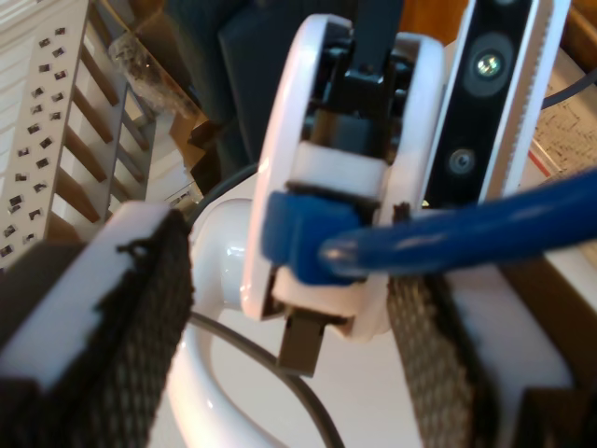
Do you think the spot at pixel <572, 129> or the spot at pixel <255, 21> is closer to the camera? The spot at pixel <572, 129> sits closer.
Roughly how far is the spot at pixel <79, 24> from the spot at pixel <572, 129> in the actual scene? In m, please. Just about 3.04m.
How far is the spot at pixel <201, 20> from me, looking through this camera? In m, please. It's 2.03m away.
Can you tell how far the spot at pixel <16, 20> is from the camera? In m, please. It's about 3.46m away.
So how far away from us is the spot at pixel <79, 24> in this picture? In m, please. 3.44m from the camera.
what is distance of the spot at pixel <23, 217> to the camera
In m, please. Maybe 3.29m.
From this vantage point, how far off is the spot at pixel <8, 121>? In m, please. I'd estimate 3.55m.
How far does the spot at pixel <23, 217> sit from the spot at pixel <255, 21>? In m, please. Around 2.03m, point to point.
